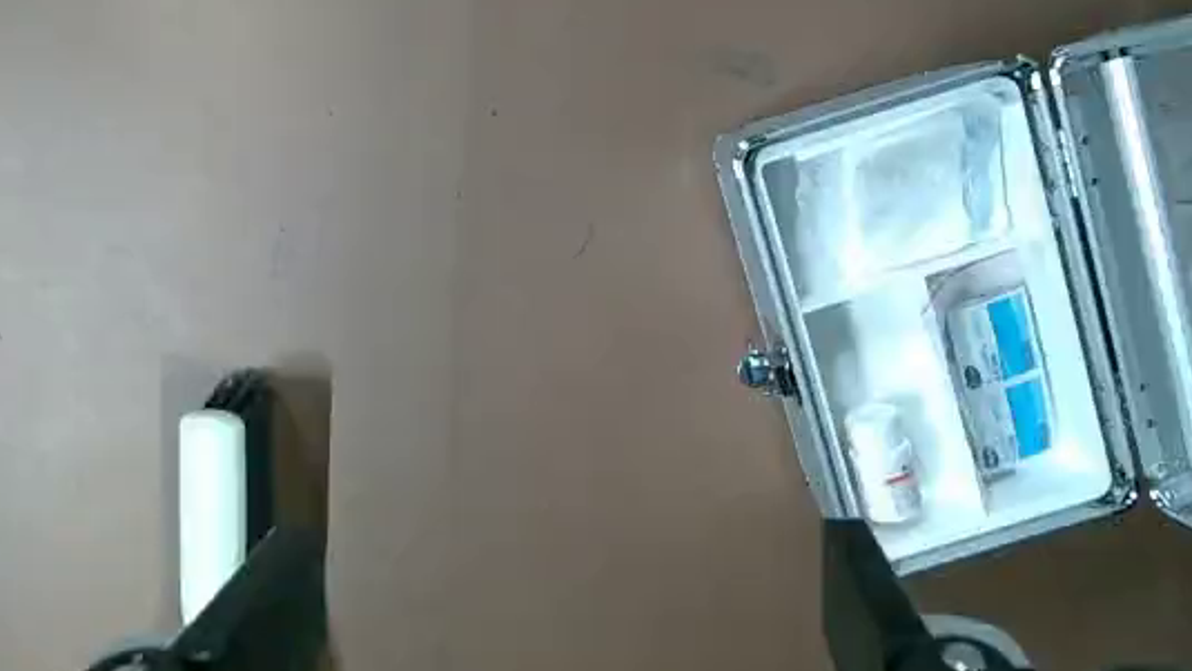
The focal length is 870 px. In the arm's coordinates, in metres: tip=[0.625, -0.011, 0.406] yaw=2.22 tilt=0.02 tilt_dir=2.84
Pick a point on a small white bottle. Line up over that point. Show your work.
Small white bottle: pixel (885, 460)
Spot straight below the gripper: (604, 247)
Offset right in the image ~ 0.151 m
Offset up in the image ~ -0.105 m
Image right, in the arm's axes = (cos(yaw), sin(yaw)) = (cos(2.22), sin(2.22)) = (-0.605, 0.797)
Image up, in the arm's axes = (-sin(yaw), cos(yaw)) = (-0.797, -0.605)
Move = offset right * image right + offset up * image up = 0.151 * (-0.605, 0.797) + (-0.105) * (-0.797, -0.605) = (-0.008, 0.184) m
Goal = tip + move = (0.625, -0.011) + (-0.008, 0.184) = (0.617, 0.173) m
Distance to move = sqrt((-0.008)**2 + 0.184**2) = 0.184 m
Lined up already (within 0.02 m)? 0.184 >= 0.02, so no
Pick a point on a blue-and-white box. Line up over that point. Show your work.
Blue-and-white box: pixel (1001, 377)
Spot straight below the gripper: (604, 247)
Offset right in the image ~ 0.220 m
Offset up in the image ~ -0.064 m
Image right, in the arm's axes = (cos(yaw), sin(yaw)) = (cos(2.22), sin(2.22)) = (-0.605, 0.797)
Image up, in the arm's axes = (-sin(yaw), cos(yaw)) = (-0.797, -0.605)
Move = offset right * image right + offset up * image up = 0.220 * (-0.605, 0.797) + (-0.064) * (-0.797, -0.605) = (-0.082, 0.214) m
Goal = tip + move = (0.625, -0.011) + (-0.082, 0.214) = (0.543, 0.203) m
Distance to move = sqrt((-0.082)**2 + 0.214**2) = 0.229 m
Lined up already (within 0.02 m)? 0.229 >= 0.02, so no
